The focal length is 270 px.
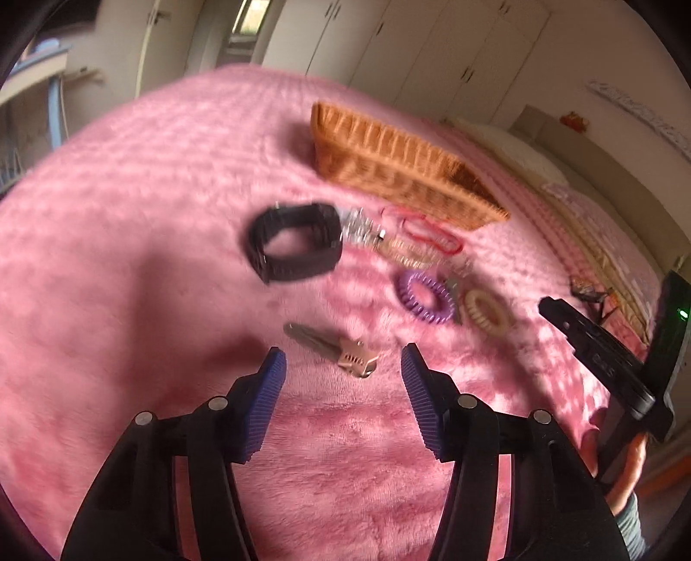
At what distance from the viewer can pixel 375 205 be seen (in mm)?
292

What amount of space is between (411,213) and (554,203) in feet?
2.991

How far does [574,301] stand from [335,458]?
60.0 cm

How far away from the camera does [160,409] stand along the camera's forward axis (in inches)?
3.60

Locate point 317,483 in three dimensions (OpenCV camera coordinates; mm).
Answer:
(-13, 94, 99)

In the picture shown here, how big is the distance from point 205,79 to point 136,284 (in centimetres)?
79.1

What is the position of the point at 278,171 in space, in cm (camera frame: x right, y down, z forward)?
(-7.2, -12.3, 26.3)

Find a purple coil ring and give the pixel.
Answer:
(426, 298)

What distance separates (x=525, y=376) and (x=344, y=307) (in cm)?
19.0

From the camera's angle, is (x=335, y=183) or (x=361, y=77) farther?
(x=361, y=77)

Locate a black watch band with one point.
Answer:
(294, 242)

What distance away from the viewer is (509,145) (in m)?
1.059

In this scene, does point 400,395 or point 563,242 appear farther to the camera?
point 563,242

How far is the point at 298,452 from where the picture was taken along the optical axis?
0.107 meters

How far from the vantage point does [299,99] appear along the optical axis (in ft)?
1.837

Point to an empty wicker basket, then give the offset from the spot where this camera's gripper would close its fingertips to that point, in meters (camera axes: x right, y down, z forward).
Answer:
(402, 173), offset (0.058, -0.149, 0.120)

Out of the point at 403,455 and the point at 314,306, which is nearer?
the point at 403,455

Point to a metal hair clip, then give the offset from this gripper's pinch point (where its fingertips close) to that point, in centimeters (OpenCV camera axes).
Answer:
(335, 350), offset (-0.6, 0.2, 1.9)

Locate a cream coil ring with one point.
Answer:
(488, 313)

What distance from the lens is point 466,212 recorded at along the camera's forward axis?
0.309 m

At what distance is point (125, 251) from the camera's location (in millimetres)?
132

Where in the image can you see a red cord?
(428, 229)

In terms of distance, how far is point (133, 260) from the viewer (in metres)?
0.131
